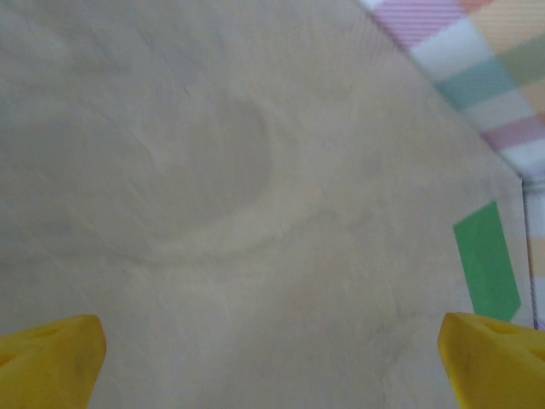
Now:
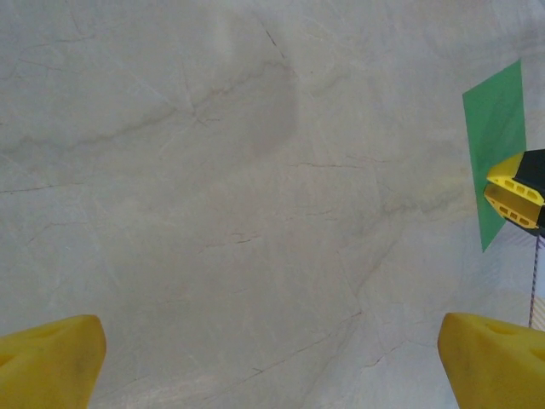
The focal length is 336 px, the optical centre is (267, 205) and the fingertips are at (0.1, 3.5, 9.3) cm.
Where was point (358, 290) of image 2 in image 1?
[382, 377]
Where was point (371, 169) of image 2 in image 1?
[388, 282]
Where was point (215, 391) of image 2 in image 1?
out of view
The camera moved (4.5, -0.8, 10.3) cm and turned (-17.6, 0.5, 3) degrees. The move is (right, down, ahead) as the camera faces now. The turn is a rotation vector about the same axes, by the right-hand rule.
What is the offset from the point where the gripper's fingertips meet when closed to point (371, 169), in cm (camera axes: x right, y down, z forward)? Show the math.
Match in image 1: (388, 282)
Lens distortion: small, but the parallax is too slight for a reliable depth
Depth ≈ 25.5 cm
Right of the camera = (x - centre x) * depth / focal length = (371 - 267) * 25.5 / 336 = 7.9 cm
Down from the camera = (y - centre y) * depth / focal length = (169 - 205) * 25.5 / 336 = -2.7 cm
From the fingertips = (right, down, depth) - fingertips = (7.9, -2.7, 25.5) - (0.1, 3.5, 9.3) = (7.8, -6.2, 16.2) cm
Between the fingers? no
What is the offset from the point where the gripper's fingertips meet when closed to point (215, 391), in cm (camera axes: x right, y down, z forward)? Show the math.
Match in image 1: out of view, so can't triangulate
Depth ≈ 17.8 cm
Right of the camera ≈ -2.8 cm
Down from the camera ≈ 10.0 cm
From the fingertips = (right, down, depth) - fingertips = (-2.8, 10.0, 17.8) - (0.1, 3.5, 9.3) = (-2.9, 6.5, 8.5) cm
Between the fingers? no
